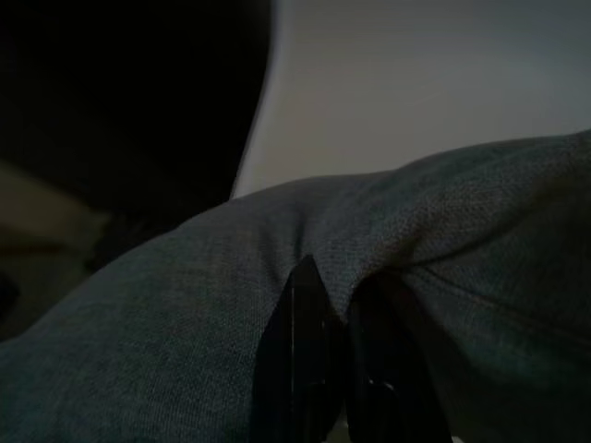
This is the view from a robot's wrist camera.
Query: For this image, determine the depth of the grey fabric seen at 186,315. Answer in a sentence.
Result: The z-distance from the camera to the grey fabric seen at 186,315 is 109 mm.
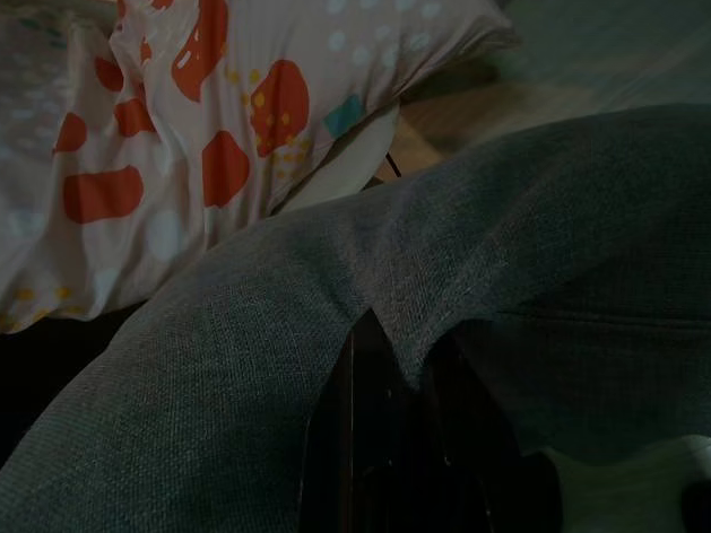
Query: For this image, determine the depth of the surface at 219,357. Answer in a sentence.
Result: The z-distance from the camera to the surface at 219,357 is 99 mm.
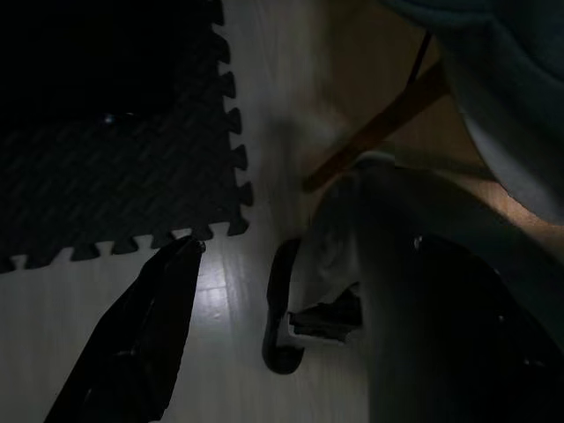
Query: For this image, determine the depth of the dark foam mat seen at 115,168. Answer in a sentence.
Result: The z-distance from the camera to the dark foam mat seen at 115,168 is 546 mm.
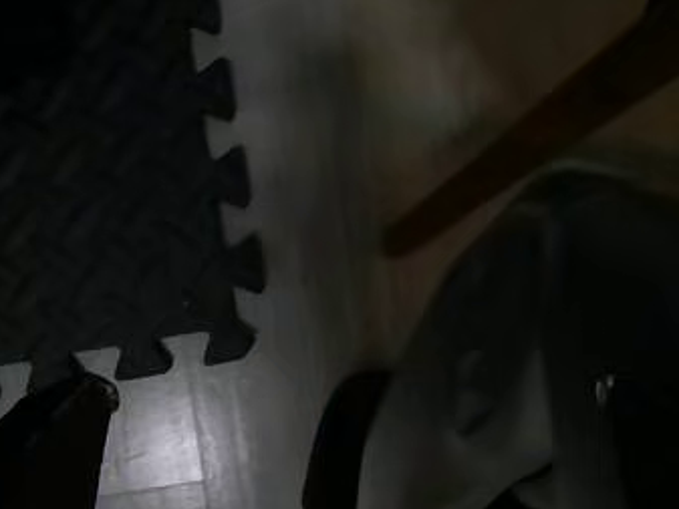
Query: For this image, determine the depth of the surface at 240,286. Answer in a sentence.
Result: The z-distance from the camera to the surface at 240,286 is 556 mm.
